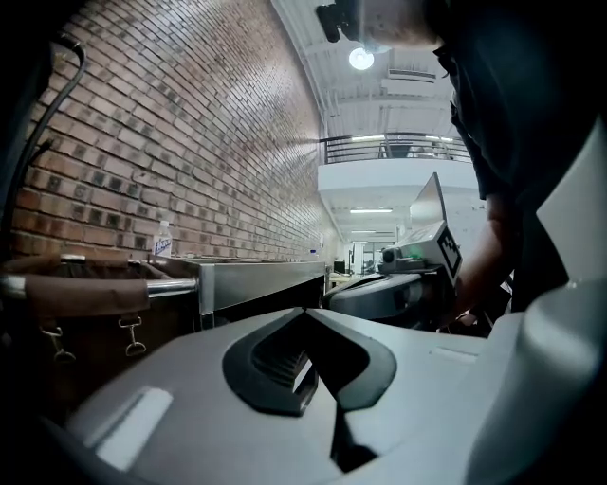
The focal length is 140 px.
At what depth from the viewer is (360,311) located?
11.9cm

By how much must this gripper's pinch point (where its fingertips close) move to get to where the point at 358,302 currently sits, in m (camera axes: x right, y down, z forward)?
(0.042, 0.004, 0.011)

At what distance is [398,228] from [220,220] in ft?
11.98

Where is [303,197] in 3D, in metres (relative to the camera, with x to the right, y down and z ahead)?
(-0.010, -0.637, 2.035)

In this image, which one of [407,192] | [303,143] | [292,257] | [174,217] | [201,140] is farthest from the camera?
[407,192]

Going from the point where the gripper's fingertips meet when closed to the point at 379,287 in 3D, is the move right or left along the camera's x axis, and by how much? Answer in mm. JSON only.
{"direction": "right", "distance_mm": 64}

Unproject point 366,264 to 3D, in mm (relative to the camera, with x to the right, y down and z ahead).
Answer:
(2316, 879, 4993)

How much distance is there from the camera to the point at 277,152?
1.31 meters

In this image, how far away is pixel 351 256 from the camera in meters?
5.09

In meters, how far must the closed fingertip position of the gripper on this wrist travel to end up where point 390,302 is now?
0.08

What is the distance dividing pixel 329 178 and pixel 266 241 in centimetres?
227.6

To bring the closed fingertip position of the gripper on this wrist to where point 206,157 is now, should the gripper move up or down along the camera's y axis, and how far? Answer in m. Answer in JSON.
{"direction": "up", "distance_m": 0.492}

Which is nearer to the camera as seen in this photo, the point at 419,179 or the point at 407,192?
the point at 419,179

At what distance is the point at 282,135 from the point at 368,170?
6.396ft

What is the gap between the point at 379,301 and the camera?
11.9 centimetres

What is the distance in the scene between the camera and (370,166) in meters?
2.56

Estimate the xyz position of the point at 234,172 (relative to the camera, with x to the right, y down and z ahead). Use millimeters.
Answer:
(-438, -434, 809)

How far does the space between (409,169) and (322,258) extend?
267.7 centimetres

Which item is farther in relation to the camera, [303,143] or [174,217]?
[303,143]

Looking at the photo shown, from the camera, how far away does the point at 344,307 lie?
0.12 meters

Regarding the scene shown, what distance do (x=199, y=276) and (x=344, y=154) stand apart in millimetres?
3678

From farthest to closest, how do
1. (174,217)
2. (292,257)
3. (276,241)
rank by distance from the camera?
(292,257), (276,241), (174,217)

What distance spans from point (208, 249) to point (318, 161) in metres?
3.05

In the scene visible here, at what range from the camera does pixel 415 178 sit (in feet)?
7.32

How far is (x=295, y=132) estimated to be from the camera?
175.1cm

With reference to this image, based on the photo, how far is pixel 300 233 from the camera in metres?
1.95

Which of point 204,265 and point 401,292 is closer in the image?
point 401,292
